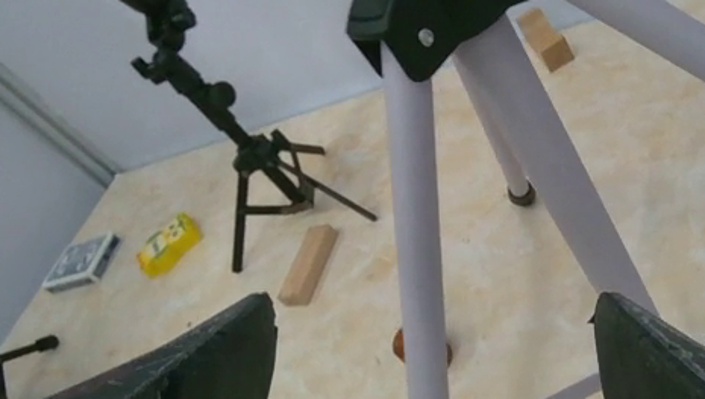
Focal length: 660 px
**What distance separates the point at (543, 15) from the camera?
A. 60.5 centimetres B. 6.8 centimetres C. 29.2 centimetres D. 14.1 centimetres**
A.

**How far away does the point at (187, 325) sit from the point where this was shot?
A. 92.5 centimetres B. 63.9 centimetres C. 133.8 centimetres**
B.

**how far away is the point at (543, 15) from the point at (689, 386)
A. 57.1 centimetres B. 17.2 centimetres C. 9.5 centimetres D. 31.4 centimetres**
A.

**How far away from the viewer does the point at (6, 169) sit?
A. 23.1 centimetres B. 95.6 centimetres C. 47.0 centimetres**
B.

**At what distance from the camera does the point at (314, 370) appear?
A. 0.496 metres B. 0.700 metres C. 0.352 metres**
A.

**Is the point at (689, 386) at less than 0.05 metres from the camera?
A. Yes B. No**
B.

